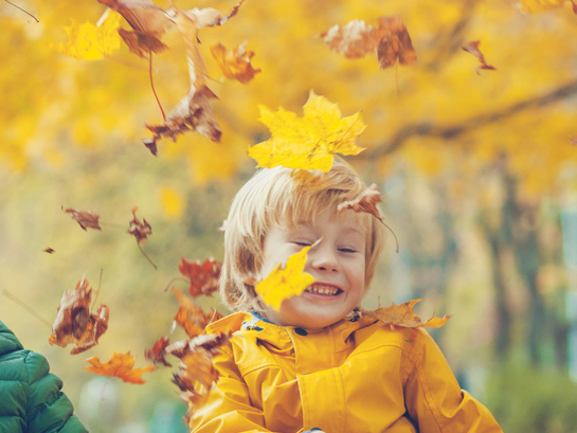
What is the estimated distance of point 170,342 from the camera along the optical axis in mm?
2230

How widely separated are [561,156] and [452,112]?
3.50ft

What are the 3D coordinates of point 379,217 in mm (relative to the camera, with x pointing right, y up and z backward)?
(212, -5, -2247)

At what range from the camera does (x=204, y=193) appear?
54.0ft

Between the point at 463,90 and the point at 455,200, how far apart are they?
386 inches

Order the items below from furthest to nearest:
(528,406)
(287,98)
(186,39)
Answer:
(528,406) → (287,98) → (186,39)

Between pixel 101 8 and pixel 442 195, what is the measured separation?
14719 mm

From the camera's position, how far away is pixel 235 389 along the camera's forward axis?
2.19 meters

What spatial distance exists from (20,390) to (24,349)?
150 mm

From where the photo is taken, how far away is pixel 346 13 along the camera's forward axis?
8279 millimetres

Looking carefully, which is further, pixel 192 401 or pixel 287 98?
pixel 287 98

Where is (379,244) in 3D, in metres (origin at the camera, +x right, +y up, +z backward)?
(0.23, -0.07, -2.43)

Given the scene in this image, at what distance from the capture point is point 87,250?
1667 cm

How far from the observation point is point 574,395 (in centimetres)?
1050

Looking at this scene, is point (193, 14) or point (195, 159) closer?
point (193, 14)

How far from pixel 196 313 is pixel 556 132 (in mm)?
6779

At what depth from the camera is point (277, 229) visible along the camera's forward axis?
231 cm

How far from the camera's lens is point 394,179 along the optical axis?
19.7 meters

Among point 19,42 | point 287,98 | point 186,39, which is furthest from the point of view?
point 287,98

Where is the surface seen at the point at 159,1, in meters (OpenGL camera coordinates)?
(-0.84, 1.38, -6.00)

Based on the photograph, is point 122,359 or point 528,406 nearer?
point 122,359

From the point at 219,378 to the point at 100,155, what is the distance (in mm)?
14056

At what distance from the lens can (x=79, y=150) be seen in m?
16.0
